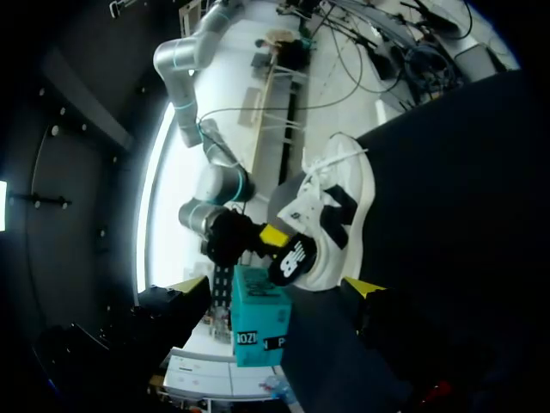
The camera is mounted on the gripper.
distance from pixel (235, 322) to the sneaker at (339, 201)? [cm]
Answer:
Straight line: 78.3 centimetres.
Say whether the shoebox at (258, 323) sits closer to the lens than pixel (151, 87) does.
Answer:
yes
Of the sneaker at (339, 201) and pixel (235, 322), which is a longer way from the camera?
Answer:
Pixel (235, 322) is the more distant one.
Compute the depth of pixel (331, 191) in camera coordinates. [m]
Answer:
About 0.279 metres.
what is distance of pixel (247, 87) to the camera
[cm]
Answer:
328.9 centimetres, roughly.
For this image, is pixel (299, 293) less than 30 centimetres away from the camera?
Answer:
no
